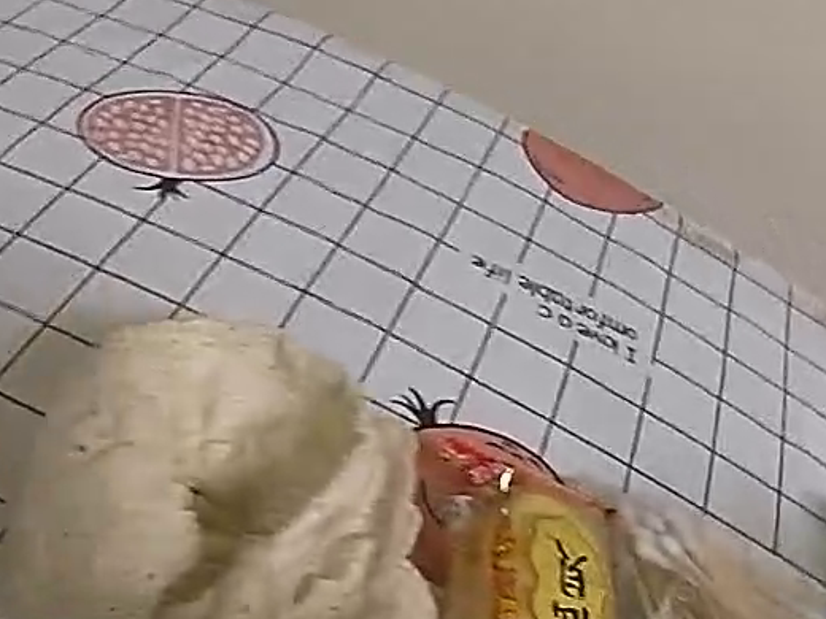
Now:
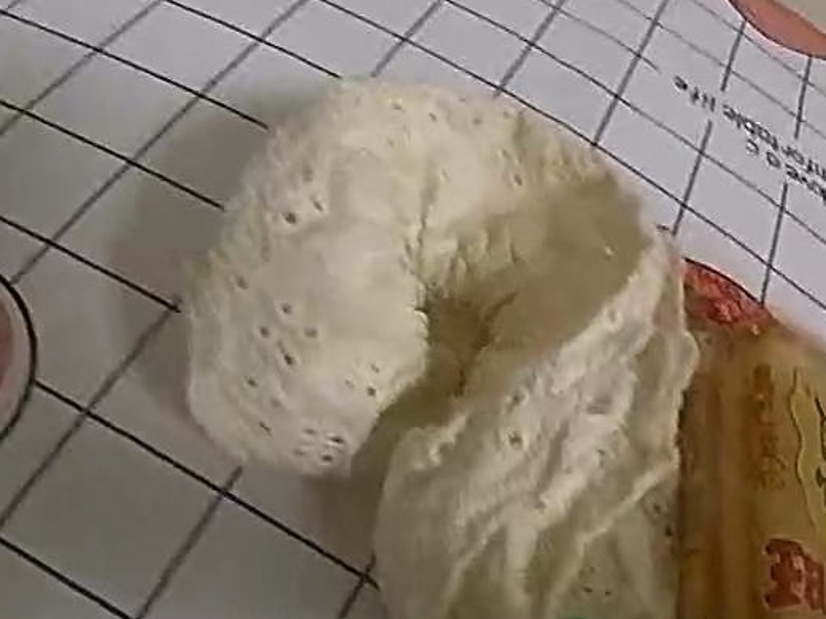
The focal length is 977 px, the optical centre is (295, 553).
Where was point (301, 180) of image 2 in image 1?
[88, 416]
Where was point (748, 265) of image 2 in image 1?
[529, 424]
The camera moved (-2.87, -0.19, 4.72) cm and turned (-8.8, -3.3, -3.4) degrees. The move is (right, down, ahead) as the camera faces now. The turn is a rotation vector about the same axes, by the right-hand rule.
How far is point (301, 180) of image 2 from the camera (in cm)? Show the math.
Match in image 1: (88, 416)
Lens distortion: too large to triangulate
Estimated depth ≈ 14.2 cm
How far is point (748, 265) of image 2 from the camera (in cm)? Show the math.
Match in image 1: (529, 424)
Lens distortion: too large to triangulate
Estimated depth ≈ 23.5 cm
